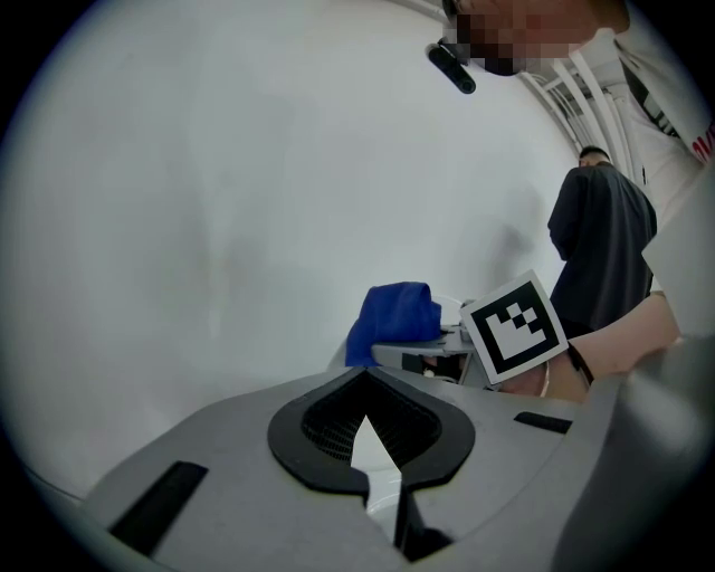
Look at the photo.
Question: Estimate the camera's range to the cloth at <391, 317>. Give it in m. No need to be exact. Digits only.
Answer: 0.20

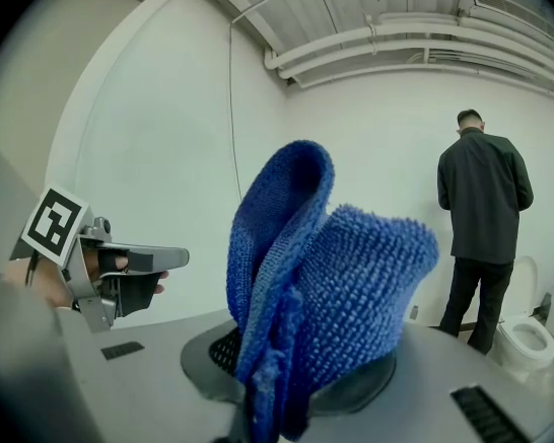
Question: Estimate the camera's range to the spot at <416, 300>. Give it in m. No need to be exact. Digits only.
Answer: 0.89

